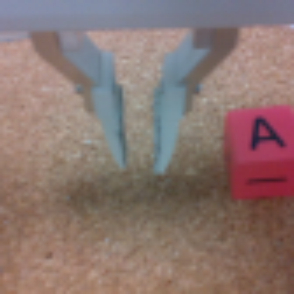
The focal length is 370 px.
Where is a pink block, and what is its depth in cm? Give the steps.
Pixel: (260, 152)
Edges: (259, 110), (259, 194)
Span in pixels = 194 − 110 = 84 px
Physical span ≈ 4.3 cm
Depth = focal length × physical span ÷ span in pixels = 370 × 4.3 ÷ 84 = 18.9 cm
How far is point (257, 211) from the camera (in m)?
0.195
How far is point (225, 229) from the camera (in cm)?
19.1
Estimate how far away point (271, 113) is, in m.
0.188
